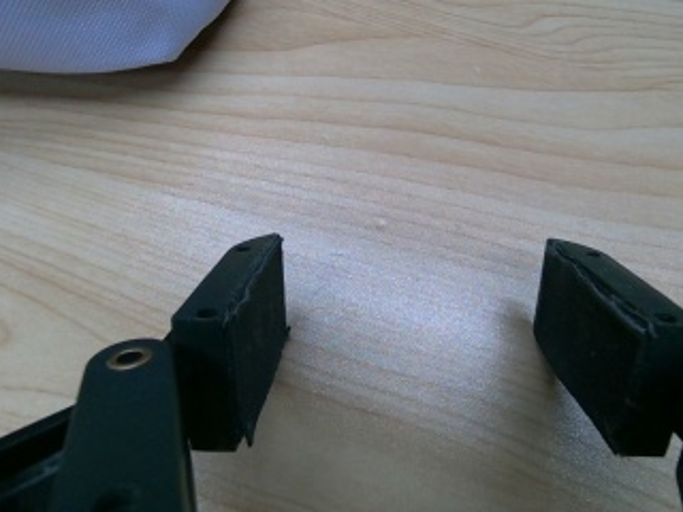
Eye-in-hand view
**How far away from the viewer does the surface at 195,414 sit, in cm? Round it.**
7 cm

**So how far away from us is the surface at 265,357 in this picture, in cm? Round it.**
8 cm

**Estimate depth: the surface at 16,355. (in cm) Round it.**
11 cm

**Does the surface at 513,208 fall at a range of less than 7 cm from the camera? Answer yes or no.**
no

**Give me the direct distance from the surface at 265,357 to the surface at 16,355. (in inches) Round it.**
3 in

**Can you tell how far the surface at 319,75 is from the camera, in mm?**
150 mm

